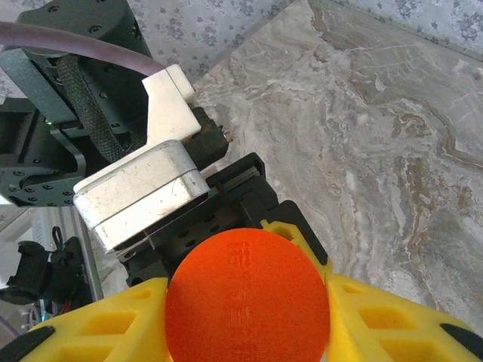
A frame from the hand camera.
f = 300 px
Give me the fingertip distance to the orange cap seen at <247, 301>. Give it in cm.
1.2 cm.
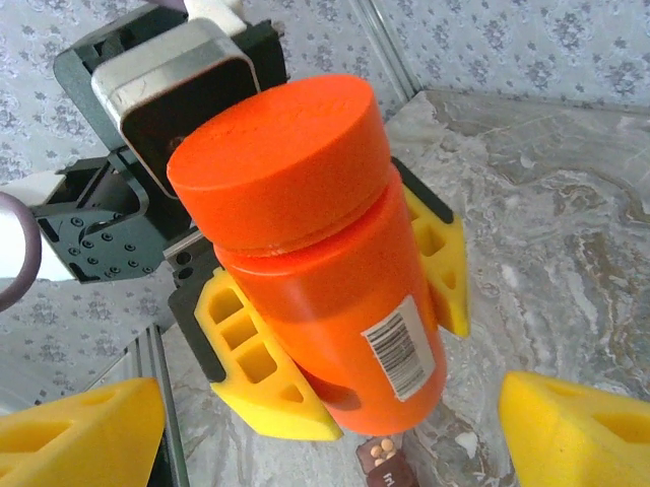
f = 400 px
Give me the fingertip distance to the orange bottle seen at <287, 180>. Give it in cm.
5.2 cm.
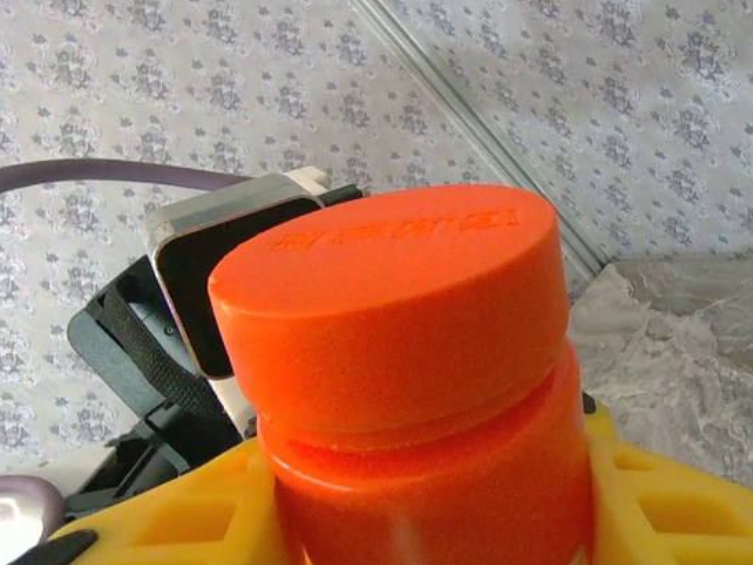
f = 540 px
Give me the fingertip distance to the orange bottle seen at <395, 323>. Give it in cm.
4.7 cm.
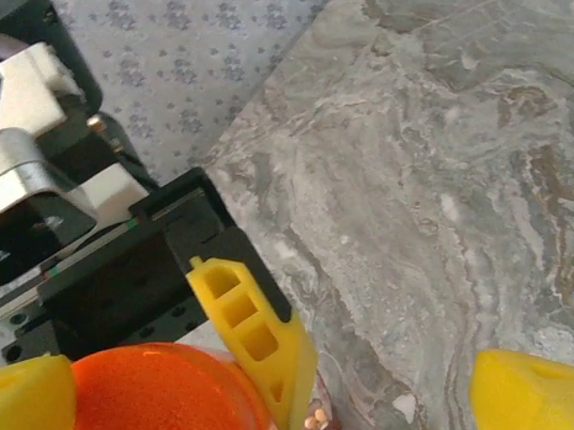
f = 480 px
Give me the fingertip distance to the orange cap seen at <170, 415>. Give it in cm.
2.1 cm.
